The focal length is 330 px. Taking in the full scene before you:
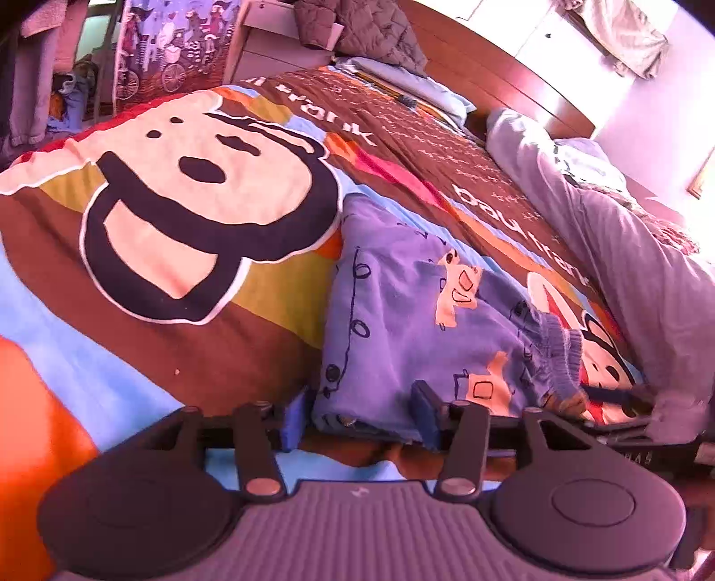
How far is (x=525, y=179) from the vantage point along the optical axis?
928mm

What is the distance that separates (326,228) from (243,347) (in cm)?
14.0

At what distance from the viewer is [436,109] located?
1.249m

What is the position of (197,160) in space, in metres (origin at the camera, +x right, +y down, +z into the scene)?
(-0.134, -0.123, 0.228)

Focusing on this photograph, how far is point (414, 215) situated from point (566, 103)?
1.927 metres

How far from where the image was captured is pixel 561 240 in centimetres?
76.8

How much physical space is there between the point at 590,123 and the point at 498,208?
1715 millimetres

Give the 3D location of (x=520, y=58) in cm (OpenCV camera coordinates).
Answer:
(92.4, -146.2, 134.0)

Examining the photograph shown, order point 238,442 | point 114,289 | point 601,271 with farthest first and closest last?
1. point 601,271
2. point 114,289
3. point 238,442

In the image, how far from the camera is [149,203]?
0.566 feet

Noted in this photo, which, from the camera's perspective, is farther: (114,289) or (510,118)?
(510,118)

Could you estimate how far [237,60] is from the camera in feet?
3.716

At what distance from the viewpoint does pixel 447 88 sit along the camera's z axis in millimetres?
1406

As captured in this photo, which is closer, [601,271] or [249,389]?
[249,389]

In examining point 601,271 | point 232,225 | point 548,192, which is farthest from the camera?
point 548,192

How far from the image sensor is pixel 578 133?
150.2 centimetres

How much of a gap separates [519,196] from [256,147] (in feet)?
2.712

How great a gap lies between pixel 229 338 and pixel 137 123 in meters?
0.244

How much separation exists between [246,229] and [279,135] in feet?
0.709

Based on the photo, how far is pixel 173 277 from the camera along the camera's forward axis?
154 millimetres

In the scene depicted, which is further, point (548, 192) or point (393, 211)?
point (548, 192)

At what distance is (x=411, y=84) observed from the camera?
1199 millimetres

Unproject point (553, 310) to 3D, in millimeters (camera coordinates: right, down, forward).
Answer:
(276, 0, 419)
